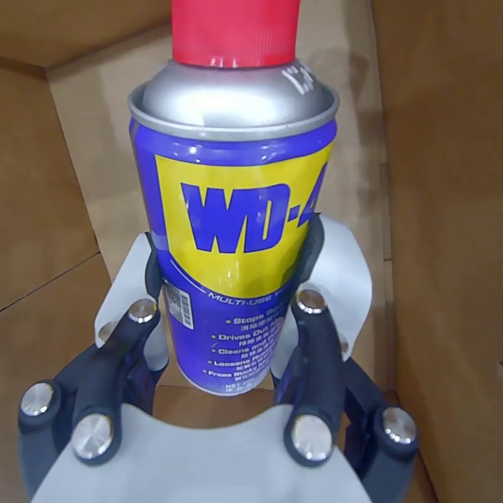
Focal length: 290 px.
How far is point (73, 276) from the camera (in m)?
0.214
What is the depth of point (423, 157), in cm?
12.1
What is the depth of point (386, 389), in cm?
21.9
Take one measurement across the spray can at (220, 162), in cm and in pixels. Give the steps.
Real size ≈ 5.4 cm
Opposite edges: (136, 162), (326, 162)
Size in pixels = 326 - 136 = 190 px
